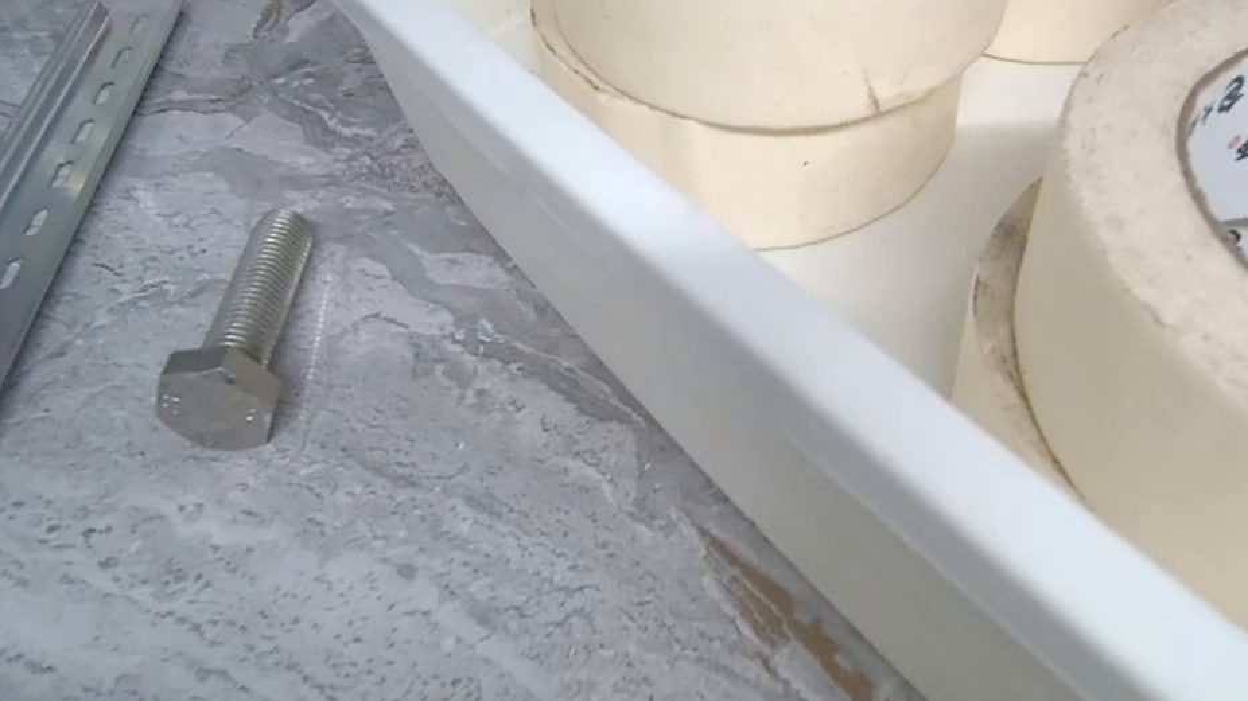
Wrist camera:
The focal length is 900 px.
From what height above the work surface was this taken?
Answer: 15.4 centimeters
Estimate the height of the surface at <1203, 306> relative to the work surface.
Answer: 7.8 centimeters
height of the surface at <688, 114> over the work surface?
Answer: 4.3 centimeters
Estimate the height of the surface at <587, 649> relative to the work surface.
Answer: 0.0 centimeters
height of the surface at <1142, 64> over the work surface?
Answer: 7.9 centimeters
